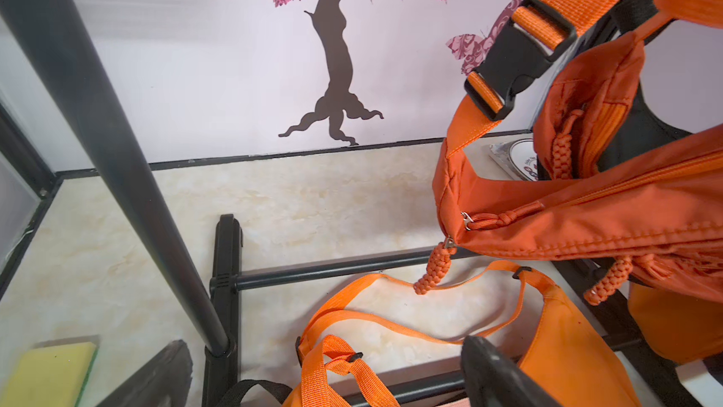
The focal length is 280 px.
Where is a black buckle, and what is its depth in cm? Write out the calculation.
Location: (516, 62)
Edge pixels: (495, 39), (537, 78)
Apparent size = √((537 - 495)² + (78 - 39)²) = 57 px
Actual size ≈ 3.7 cm
Depth = focal length · actual size / apparent size = 280 · 3.7 / 57 = 18.2 cm
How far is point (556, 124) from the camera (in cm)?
29.4
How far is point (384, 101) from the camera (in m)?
0.662
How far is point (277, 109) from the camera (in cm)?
60.0
